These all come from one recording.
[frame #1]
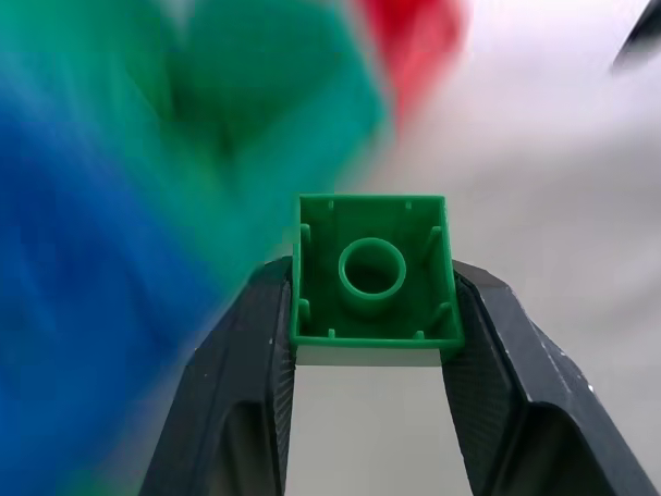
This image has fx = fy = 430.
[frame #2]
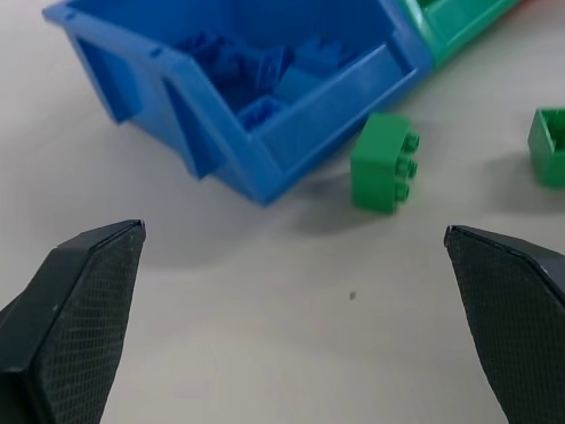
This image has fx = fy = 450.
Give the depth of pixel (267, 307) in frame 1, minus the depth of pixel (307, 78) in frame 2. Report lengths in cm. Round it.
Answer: -18 cm
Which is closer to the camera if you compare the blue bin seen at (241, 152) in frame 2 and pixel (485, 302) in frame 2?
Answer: pixel (485, 302) in frame 2
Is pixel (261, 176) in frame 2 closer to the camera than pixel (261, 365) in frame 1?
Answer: no
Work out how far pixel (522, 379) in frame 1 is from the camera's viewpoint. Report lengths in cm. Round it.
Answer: roughly 6 cm
